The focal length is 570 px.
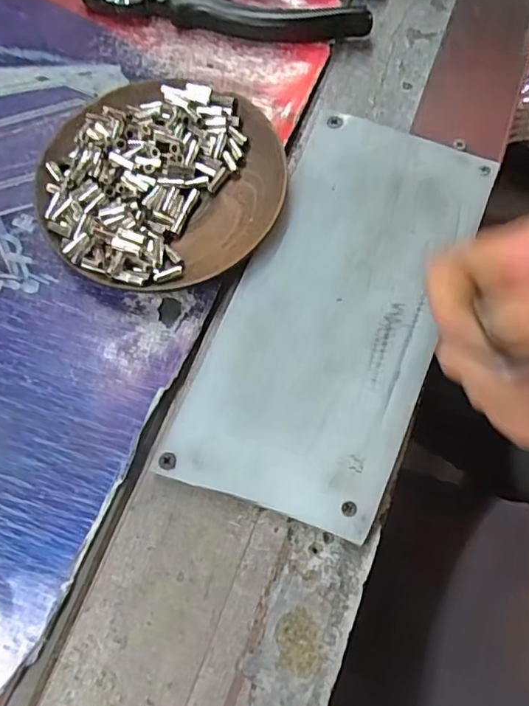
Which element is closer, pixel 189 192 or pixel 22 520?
pixel 22 520

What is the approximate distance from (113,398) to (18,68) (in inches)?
7.82

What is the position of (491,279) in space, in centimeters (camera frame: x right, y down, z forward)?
(8.4, -2.7, 21.0)

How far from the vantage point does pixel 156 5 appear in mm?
326

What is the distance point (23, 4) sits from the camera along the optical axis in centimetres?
33.7

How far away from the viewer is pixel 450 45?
322 mm

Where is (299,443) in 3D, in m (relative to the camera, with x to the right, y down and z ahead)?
(0.015, 0.038, 0.240)

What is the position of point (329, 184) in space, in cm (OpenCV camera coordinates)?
(3.2, -8.3, 28.4)

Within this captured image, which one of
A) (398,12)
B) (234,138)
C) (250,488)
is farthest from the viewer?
(398,12)

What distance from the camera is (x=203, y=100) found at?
0.292 meters

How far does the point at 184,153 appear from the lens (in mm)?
286

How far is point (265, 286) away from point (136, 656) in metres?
0.163

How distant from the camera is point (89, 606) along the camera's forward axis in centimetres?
23.0

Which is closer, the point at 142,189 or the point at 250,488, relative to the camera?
the point at 250,488

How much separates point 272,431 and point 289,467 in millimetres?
17

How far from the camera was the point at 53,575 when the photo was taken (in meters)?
0.231

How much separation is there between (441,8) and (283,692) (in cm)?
35.9

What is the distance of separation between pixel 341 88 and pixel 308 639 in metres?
0.273

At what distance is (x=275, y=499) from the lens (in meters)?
0.234

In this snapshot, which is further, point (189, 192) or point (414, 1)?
point (414, 1)

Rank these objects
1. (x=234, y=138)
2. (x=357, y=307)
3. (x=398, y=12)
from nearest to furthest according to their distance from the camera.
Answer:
(x=357, y=307) < (x=234, y=138) < (x=398, y=12)

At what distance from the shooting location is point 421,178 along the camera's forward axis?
0.284 metres

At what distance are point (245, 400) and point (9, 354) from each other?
0.366 ft
